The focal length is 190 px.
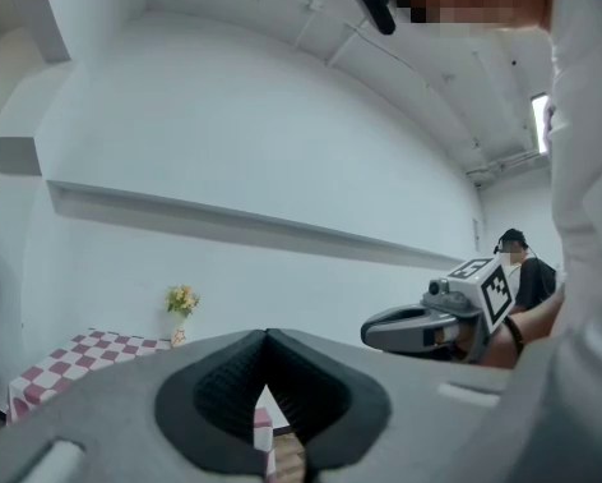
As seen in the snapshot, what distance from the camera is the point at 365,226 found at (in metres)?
1.355

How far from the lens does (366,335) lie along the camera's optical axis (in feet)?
0.665

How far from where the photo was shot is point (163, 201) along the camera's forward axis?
0.810 metres

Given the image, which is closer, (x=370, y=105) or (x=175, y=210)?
(x=175, y=210)

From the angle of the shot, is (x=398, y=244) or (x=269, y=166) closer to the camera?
(x=269, y=166)

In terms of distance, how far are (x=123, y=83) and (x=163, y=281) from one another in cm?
119.9

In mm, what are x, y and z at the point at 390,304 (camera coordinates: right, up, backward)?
(829, -569, -1682)

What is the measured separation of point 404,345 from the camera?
0.614ft

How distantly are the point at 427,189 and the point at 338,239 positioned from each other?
4.496 ft

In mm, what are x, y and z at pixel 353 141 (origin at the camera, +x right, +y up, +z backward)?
(435, 783, -1425)

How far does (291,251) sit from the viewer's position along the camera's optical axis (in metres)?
1.224

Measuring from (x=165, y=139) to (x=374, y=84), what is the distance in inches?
83.55

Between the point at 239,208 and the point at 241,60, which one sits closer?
the point at 239,208

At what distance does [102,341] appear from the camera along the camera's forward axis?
0.545 m

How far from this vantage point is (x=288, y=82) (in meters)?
1.190

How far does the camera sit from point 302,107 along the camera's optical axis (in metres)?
1.215

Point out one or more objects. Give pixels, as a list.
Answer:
- table [83,354]

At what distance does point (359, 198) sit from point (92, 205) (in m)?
1.668
